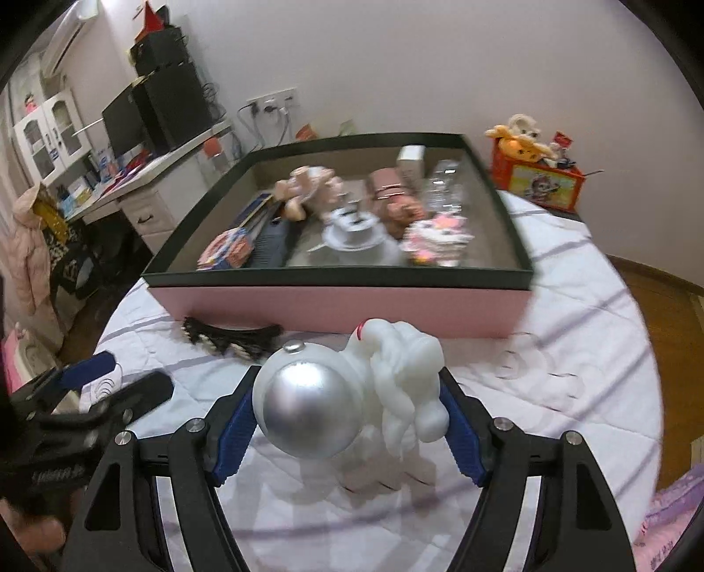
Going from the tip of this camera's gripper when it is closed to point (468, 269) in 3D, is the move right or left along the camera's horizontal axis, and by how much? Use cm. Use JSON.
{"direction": "right", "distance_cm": 6.0}

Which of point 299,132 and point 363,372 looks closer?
point 363,372

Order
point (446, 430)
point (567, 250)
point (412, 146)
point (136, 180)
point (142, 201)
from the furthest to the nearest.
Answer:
1. point (142, 201)
2. point (136, 180)
3. point (412, 146)
4. point (567, 250)
5. point (446, 430)

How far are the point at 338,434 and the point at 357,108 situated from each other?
112.4cm

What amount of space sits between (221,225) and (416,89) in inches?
36.91

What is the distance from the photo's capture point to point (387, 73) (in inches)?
28.70

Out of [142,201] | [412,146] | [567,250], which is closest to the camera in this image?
[567,250]

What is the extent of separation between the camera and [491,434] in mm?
68

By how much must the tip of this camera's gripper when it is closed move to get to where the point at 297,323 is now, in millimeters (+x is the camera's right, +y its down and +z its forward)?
(-35, -22, 54)

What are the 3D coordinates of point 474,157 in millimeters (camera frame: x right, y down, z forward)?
(127, -144, 222)

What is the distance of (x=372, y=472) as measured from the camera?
124 mm

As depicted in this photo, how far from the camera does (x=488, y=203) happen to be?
19.3cm

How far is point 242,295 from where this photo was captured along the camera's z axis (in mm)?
168

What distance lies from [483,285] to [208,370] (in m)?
0.192

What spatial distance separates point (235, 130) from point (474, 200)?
4.088 feet

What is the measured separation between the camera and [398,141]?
278mm

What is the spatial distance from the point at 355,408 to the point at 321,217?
0.201 metres

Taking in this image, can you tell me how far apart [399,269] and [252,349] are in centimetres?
11.5

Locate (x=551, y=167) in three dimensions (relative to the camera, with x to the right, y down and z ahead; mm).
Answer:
(670, -440, 618)

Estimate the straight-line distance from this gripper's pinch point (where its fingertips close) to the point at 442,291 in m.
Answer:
0.065

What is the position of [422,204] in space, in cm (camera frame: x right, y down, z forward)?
(6.5, -8.4, 21.9)

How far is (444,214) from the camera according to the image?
20.7 cm

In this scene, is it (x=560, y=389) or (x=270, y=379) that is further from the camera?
(x=560, y=389)

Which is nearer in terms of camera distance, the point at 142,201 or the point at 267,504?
the point at 267,504

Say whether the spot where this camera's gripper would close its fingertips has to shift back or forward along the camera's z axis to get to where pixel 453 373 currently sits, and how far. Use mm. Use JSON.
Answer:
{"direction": "forward", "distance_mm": 23}

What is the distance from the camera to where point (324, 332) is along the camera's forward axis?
7.33 inches

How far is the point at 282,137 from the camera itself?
1.018 metres
